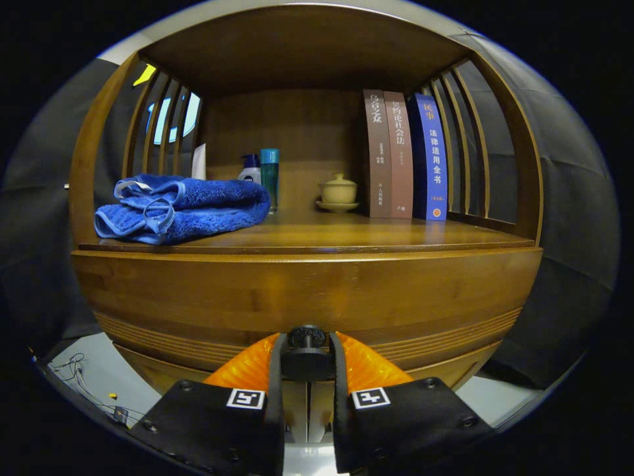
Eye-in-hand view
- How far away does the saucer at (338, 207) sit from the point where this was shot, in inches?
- The saucer at (338, 207) is at a depth of 15.1 in.
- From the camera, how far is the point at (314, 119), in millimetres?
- In camera coordinates, the point at (314, 119) has a depth of 431 mm.
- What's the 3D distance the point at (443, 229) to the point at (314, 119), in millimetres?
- The 3D distance between the point at (443, 229) and the point at (314, 119) comes to 397 mm.
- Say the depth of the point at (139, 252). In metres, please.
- The distance between the lens and the point at (139, 252) is 0.134 m.
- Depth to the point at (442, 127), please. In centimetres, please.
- Measured from the camera, the point at (442, 127) is 31.3 cm away.
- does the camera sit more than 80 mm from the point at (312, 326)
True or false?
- True
